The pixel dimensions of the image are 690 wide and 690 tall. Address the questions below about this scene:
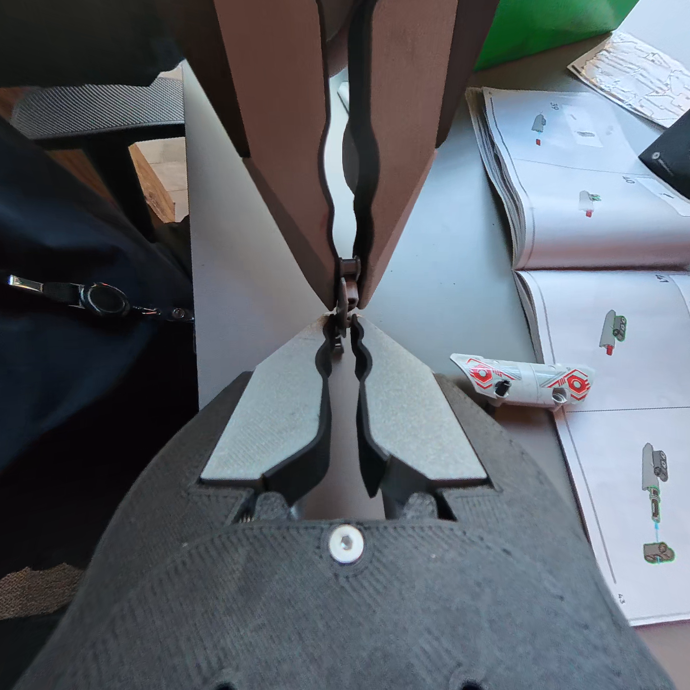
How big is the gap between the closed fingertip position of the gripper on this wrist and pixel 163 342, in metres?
0.18

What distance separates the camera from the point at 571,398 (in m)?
0.16

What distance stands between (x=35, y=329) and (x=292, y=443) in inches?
8.38

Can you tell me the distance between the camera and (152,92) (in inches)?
13.93

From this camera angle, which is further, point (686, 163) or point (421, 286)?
point (686, 163)

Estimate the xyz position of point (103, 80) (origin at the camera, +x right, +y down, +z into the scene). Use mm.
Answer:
(-192, -211, 230)

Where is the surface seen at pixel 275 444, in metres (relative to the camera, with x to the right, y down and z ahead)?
(-0.017, 0.025, 0.072)

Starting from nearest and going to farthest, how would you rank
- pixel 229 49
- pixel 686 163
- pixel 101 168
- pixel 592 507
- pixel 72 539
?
pixel 229 49 < pixel 592 507 < pixel 686 163 < pixel 72 539 < pixel 101 168

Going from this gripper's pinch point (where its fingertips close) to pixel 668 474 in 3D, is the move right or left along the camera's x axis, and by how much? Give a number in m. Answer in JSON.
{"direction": "right", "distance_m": 0.180}

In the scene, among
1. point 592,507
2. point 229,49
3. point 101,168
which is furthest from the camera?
point 101,168

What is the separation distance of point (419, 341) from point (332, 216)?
0.10m

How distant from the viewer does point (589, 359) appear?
17.8 centimetres

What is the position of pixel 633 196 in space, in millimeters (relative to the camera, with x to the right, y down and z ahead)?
(204, -105, 205)

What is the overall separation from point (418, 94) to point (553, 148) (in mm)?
226

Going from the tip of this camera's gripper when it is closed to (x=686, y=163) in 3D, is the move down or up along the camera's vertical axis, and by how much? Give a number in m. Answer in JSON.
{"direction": "up", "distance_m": 0.121}

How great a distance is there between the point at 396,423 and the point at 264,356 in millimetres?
115

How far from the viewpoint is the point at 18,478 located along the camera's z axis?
176mm

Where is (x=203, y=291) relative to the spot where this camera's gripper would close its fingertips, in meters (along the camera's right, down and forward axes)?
(-0.090, -0.020, 0.032)

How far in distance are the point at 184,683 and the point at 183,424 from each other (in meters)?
0.29

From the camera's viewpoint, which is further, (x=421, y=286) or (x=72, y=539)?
(x=72, y=539)

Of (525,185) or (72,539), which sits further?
(72,539)

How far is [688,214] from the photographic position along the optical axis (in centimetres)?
19.2

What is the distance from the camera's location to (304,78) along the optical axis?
7.8 cm

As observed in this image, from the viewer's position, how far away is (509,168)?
0.698 feet

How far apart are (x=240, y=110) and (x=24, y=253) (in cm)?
20.2

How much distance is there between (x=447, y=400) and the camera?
0.279 ft

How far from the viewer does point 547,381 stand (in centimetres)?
16.0
